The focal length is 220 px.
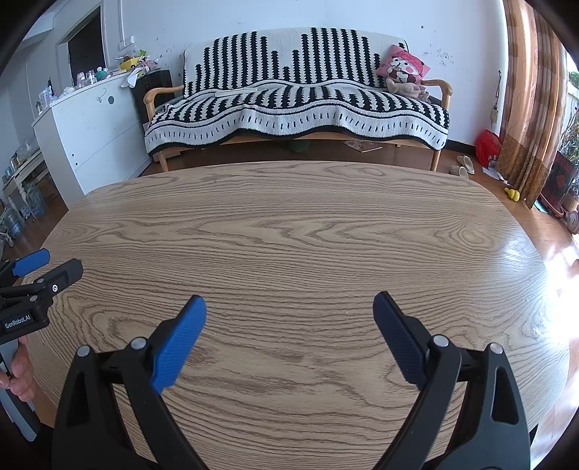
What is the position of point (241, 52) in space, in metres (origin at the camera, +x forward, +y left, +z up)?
(1.087, 0.332, 1.239)

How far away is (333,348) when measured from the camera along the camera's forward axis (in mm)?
184

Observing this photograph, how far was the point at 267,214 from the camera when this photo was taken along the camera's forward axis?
32.0cm

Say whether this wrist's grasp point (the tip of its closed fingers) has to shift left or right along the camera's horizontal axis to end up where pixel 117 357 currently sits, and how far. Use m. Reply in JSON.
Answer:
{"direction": "left", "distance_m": 0.066}

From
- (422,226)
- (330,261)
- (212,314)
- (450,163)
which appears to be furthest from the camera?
(450,163)

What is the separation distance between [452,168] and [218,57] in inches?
72.44

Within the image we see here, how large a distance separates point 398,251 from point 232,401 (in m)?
0.25

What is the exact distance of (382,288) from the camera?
0.734 ft

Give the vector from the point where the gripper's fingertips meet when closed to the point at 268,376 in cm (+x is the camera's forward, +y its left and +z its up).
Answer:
(3.9, 2.0, -8.7)

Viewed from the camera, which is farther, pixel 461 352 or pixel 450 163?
pixel 450 163

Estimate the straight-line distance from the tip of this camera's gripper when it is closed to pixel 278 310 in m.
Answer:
0.10

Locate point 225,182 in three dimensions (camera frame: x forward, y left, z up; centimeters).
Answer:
(39.4, 12.1, 10.1)

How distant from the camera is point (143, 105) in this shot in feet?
4.00

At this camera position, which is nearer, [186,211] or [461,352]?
[461,352]

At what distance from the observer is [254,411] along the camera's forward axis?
0.14 m

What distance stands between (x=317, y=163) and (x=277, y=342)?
0.34m

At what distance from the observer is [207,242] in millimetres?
287

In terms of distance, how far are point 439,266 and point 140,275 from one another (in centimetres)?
39.4

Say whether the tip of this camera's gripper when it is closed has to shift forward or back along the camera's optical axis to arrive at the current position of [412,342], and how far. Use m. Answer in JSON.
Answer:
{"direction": "back", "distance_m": 0.060}

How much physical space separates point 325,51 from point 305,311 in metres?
1.55

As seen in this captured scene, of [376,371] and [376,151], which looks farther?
[376,151]

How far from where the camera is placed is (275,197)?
348 millimetres

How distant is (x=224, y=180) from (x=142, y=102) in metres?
1.60

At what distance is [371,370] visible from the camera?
0.539ft

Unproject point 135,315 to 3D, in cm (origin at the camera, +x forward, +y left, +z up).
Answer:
(20.9, 18.8, -9.5)

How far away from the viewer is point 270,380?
166 mm

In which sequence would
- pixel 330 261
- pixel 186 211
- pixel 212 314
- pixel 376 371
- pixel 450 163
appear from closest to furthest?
1. pixel 376 371
2. pixel 212 314
3. pixel 330 261
4. pixel 186 211
5. pixel 450 163
